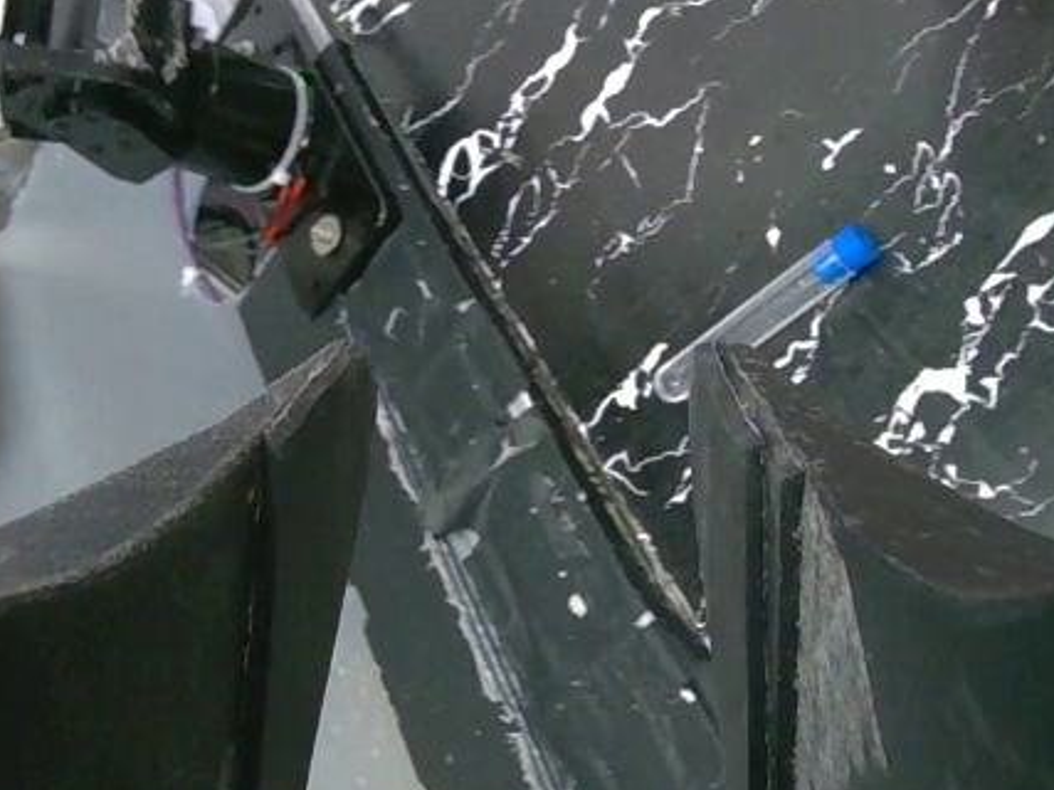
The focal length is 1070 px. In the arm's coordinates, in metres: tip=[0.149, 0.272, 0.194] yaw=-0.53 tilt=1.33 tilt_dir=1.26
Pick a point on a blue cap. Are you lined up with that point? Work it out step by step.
Blue cap: pixel (852, 250)
Spot straight below the gripper: (1014, 486)
Offset right in the image ~ -0.033 m
Offset up in the image ~ 0.070 m
Image right, in the arm's axes = (cos(yaw), sin(yaw)) = (cos(-0.53), sin(-0.53)) = (0.863, -0.506)
Image up, in the arm's axes = (-sin(yaw), cos(yaw)) = (0.506, 0.863)
Move = offset right * image right + offset up * image up = -0.033 * (0.863, -0.506) + 0.070 * (0.506, 0.863) = (0.007, 0.077) m
Goal = tip + move = (0.149, 0.272) + (0.007, 0.077) = (0.156, 0.349) m
Length of the move = sqrt(0.007**2 + 0.077**2) = 0.077 m
Lined up (within 0.02 m)? 0.077 >= 0.02, so no
